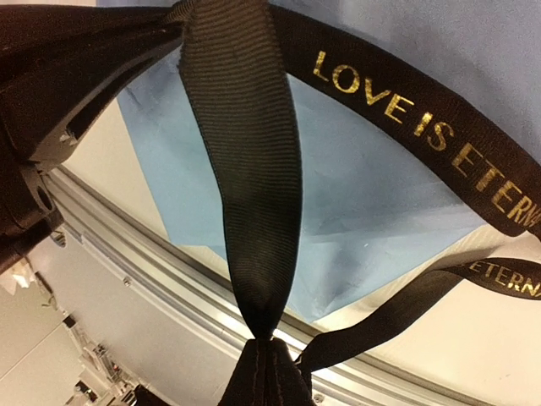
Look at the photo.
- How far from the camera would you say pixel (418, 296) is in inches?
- 6 in
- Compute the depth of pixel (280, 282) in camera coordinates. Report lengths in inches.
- 3 in
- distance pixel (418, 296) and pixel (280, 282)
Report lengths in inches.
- 5 in
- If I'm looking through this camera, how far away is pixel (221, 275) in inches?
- 10 in
